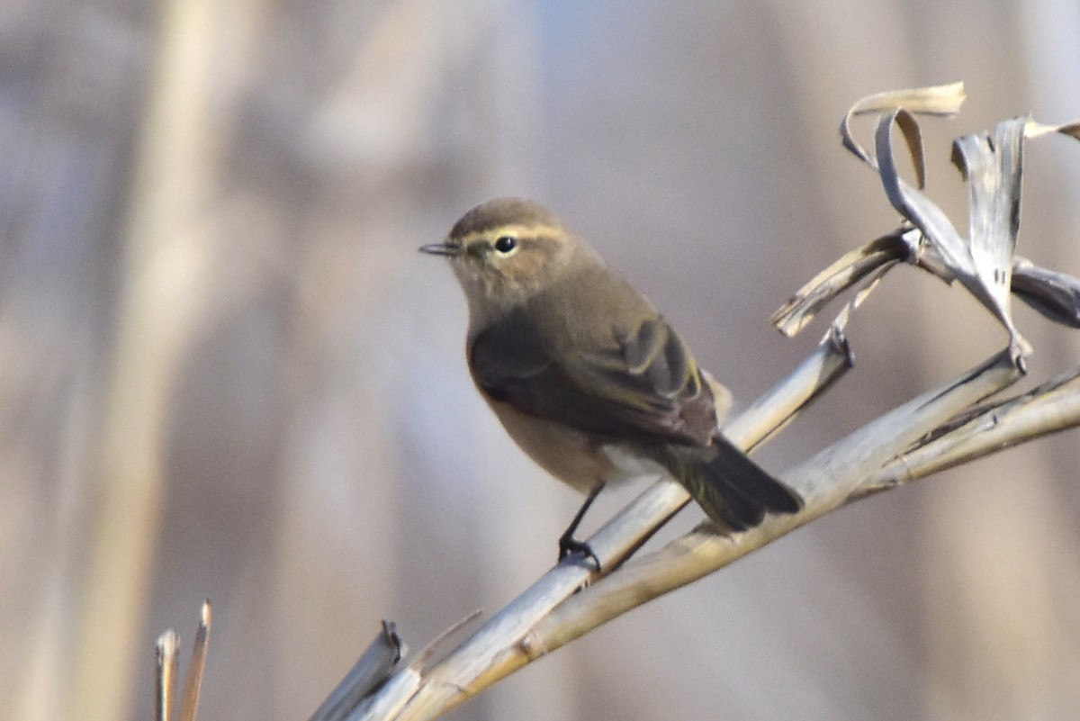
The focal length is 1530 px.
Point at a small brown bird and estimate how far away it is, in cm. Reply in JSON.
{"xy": [592, 370], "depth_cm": 32.4}
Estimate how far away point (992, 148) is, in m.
0.260
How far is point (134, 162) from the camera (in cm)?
37.4
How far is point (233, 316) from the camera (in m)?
0.380
